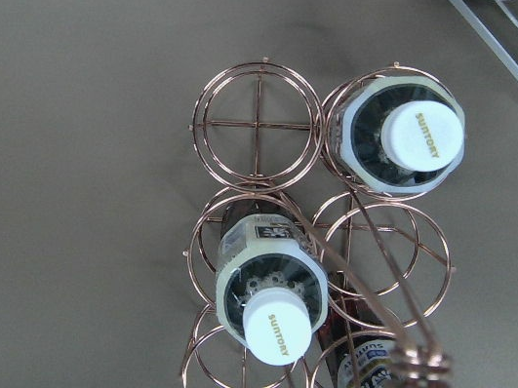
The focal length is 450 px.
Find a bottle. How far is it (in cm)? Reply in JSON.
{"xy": [270, 278], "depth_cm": 24.7}
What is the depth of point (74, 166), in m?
0.42
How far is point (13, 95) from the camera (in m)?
0.42
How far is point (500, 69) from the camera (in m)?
0.39
